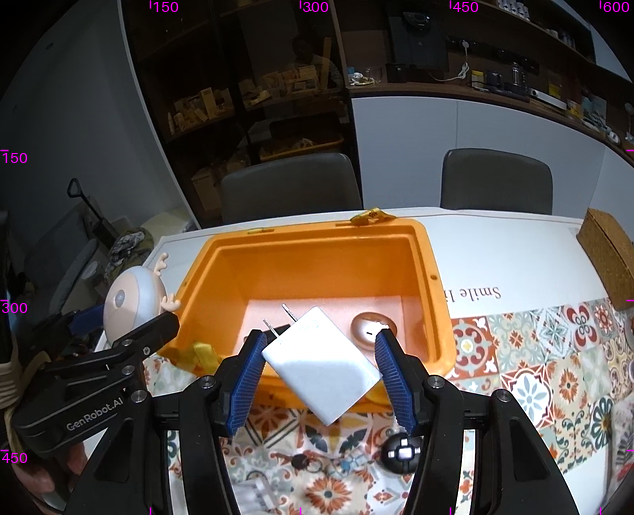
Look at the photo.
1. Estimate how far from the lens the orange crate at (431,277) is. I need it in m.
0.218 meters
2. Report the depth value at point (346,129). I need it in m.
1.046 meters
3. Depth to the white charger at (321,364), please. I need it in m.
0.100 meters
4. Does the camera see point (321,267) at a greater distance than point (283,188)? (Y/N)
N
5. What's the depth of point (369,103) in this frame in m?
0.662 meters
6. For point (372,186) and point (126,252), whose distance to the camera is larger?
point (126,252)
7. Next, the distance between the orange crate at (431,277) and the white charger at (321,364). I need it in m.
0.162 meters
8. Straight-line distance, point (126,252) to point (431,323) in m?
1.478 meters
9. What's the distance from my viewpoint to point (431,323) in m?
0.196 meters
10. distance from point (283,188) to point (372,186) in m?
0.429 meters
